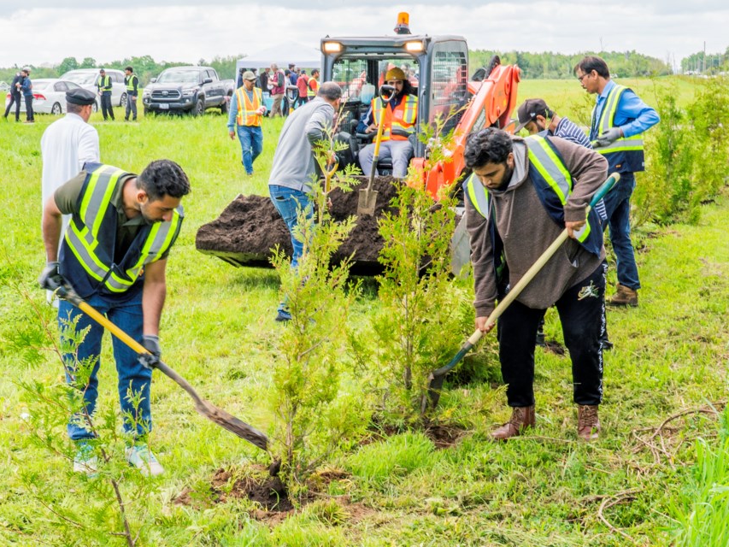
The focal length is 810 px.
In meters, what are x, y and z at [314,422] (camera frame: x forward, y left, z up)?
(4.18, 0.26, -0.77)

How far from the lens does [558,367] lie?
18.8 ft

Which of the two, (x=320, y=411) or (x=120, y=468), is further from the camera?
(x=320, y=411)

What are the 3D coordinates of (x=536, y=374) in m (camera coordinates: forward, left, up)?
(5.59, -1.19, -0.70)

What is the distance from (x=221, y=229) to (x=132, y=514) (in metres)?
4.33

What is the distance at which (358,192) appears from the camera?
7418 mm

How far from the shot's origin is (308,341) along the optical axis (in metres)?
3.92

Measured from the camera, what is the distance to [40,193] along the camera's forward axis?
1279cm

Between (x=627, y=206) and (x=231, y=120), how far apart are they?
768 cm

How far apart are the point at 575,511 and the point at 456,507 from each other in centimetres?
57

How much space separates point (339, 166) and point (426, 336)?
14.4 ft

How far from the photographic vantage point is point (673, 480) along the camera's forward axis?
4060 millimetres

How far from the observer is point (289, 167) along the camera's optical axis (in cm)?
669

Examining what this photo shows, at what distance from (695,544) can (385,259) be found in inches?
92.3

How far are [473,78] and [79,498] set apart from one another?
8.64m

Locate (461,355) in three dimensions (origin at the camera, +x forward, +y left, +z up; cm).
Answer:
(469, -57, -48)

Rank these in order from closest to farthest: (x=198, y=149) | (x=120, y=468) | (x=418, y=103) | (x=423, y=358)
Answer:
(x=120, y=468) < (x=423, y=358) < (x=418, y=103) < (x=198, y=149)

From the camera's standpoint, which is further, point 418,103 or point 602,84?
point 418,103

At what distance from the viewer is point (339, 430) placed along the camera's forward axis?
4156 mm

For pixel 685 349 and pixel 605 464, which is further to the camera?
pixel 685 349

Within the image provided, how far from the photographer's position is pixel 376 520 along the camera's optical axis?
3.88m

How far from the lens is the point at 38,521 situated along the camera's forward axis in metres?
3.75

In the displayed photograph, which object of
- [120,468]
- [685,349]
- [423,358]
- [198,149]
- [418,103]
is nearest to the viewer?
[120,468]
